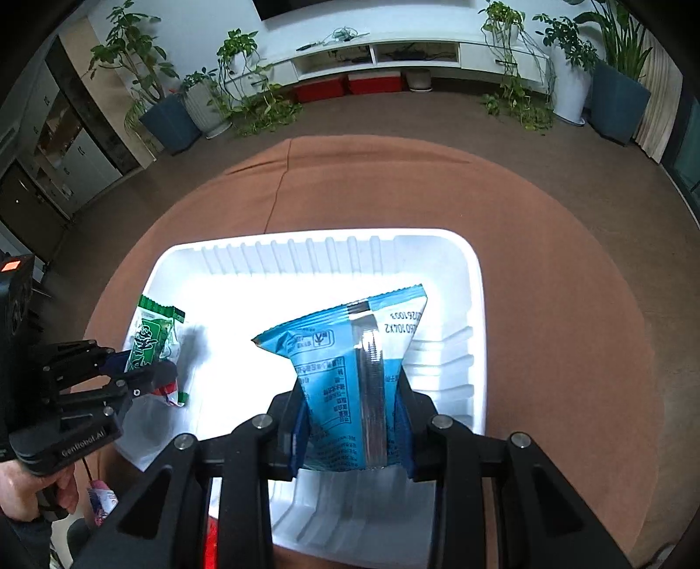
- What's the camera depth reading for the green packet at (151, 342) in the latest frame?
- 6.1 inches.
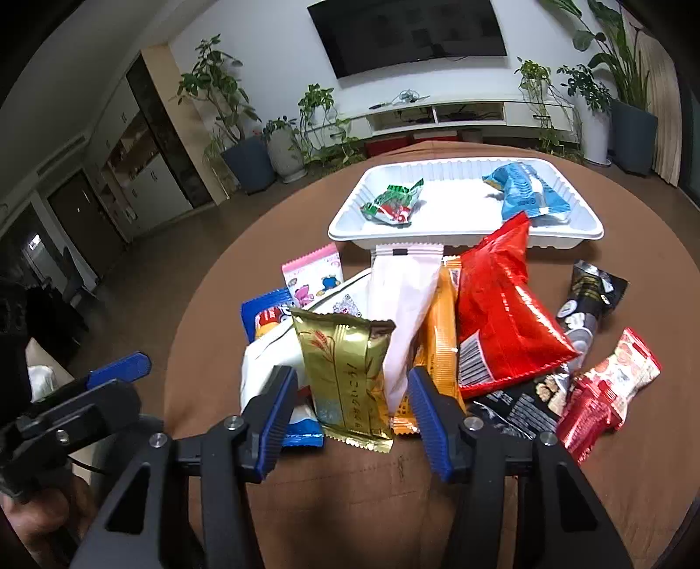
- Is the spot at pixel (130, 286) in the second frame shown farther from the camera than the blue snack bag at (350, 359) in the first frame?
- Yes.
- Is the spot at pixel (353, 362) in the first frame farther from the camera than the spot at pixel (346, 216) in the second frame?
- No.
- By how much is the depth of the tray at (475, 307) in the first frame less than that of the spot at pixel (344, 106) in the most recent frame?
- 60.0 inches.
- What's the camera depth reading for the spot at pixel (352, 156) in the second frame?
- 68.1 inches.
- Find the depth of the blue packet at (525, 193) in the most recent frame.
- 8.0 inches.
